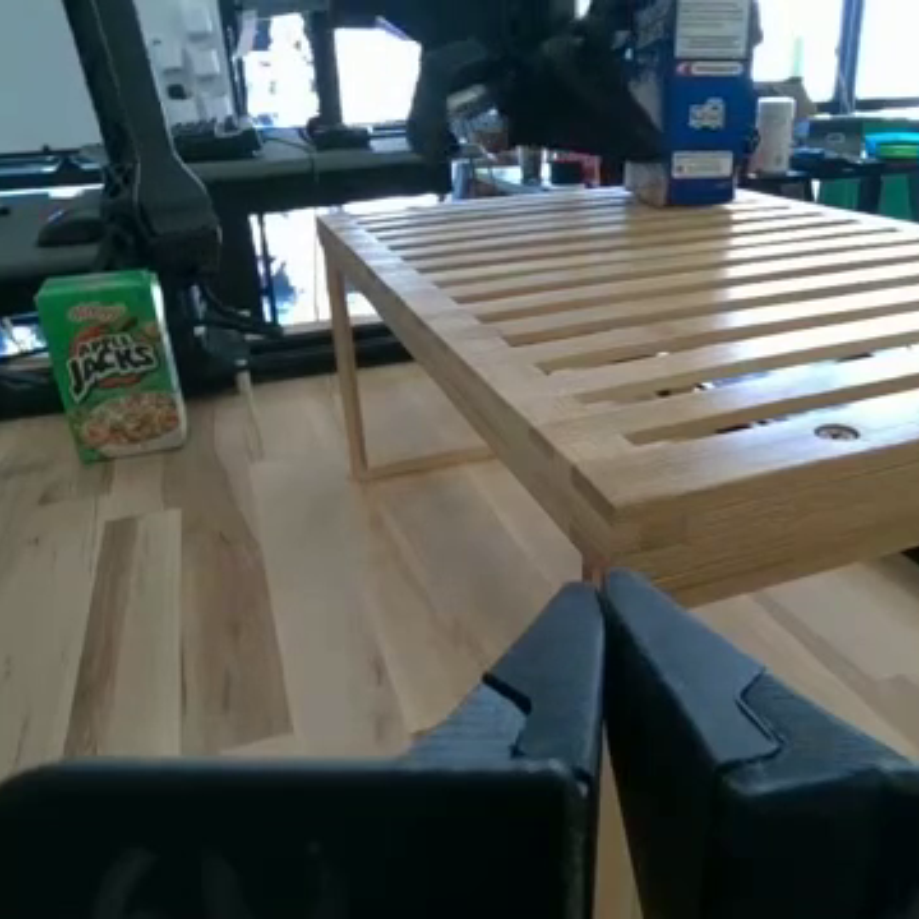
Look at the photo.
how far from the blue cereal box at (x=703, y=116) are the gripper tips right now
Around 381 millimeters to the blue cereal box at (x=703, y=116).
